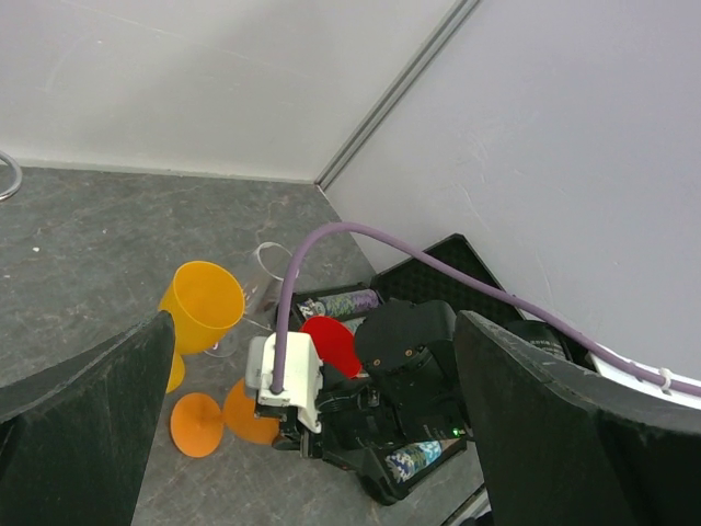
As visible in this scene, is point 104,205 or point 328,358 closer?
point 328,358

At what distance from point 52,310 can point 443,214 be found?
2.328ft

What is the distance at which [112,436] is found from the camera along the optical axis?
0.327ft

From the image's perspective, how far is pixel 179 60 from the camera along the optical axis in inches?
26.83

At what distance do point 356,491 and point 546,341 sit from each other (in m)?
0.425

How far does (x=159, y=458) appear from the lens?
0.514 m

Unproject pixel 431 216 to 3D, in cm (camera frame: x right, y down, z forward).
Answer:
(16.4, -9.6, 98.9)

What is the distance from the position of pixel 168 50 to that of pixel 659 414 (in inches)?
29.05

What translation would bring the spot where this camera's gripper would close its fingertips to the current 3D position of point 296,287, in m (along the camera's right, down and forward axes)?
(-0.087, 0.025, 0.689)

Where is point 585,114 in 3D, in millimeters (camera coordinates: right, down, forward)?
(384, -244, 796)

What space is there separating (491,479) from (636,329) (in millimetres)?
778

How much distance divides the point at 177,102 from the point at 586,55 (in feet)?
2.184

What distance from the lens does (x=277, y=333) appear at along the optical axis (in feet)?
1.068

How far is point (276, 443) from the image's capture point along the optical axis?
1.459 ft

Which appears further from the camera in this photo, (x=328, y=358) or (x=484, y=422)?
(x=328, y=358)

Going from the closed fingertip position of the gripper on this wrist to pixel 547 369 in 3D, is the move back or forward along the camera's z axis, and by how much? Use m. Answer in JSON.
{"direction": "back", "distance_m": 0.049}

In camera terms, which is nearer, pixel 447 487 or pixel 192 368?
pixel 192 368

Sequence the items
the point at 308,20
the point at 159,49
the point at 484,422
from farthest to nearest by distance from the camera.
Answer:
the point at 308,20, the point at 159,49, the point at 484,422

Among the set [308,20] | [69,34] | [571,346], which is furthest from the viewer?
[308,20]

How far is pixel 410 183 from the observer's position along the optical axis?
1013mm

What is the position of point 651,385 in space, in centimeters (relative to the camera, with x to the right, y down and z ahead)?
(22.1, 9.0, 36.0)

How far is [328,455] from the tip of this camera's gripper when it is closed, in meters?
0.251

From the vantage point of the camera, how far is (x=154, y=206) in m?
0.747

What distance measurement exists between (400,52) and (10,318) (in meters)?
0.794

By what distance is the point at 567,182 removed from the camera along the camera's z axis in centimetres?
82.0

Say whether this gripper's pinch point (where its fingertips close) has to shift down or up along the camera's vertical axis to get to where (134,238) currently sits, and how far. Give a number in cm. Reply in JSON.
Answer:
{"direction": "up", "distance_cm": 5.6}

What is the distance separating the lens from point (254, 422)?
0.456m
